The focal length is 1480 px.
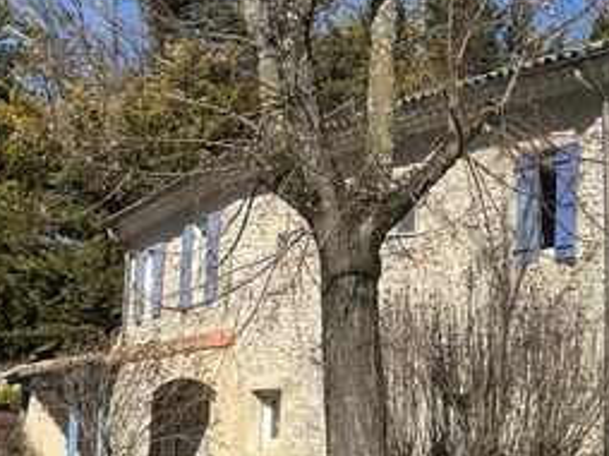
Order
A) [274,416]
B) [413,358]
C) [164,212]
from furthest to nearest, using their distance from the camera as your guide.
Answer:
[164,212] → [274,416] → [413,358]

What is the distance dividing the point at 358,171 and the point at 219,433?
46.4ft

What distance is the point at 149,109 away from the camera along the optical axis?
18.2 m

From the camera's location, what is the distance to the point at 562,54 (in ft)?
52.0

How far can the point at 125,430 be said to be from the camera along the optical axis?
22003 millimetres

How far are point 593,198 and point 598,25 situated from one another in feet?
10.8

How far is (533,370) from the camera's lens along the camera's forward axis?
1480cm

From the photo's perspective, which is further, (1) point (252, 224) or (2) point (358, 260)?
(1) point (252, 224)

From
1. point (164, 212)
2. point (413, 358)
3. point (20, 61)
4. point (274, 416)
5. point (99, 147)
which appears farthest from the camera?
point (20, 61)

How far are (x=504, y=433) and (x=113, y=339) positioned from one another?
46.2 feet

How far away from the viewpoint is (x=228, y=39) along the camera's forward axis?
11.2 metres

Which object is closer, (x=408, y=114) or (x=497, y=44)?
(x=497, y=44)

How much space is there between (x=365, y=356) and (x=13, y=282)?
23.6 metres

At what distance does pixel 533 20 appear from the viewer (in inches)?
411

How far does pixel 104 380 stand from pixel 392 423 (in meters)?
6.14

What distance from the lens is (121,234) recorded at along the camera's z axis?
30.6 meters

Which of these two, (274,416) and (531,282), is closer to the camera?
(531,282)

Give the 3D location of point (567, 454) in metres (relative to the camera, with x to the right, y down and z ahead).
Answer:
(2.64, 2.28, 14.68)

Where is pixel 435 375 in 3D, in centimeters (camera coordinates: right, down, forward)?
(132, 150, 1492)

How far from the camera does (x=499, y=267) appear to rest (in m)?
16.2

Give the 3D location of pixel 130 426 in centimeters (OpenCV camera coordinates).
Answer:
(-254, 292, 2214)

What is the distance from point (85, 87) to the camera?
86.8 feet

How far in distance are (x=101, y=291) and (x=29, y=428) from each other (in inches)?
124
